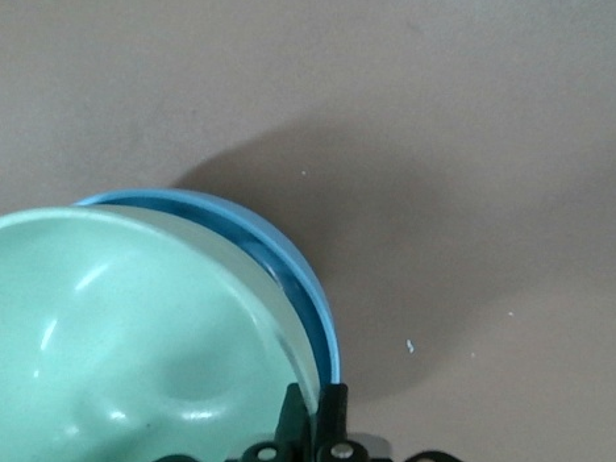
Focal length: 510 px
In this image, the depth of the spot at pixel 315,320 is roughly nineteen centimetres.
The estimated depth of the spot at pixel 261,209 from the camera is twenty-two centimetres.
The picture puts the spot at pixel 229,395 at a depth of twenty-one centimetres.
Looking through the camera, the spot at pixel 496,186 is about twenty centimetres away.
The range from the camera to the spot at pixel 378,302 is twenty-three centimetres.
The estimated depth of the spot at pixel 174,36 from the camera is twenty-one centimetres.
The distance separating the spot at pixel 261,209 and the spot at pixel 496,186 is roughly ten centimetres.
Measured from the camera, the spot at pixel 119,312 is twenty centimetres away.
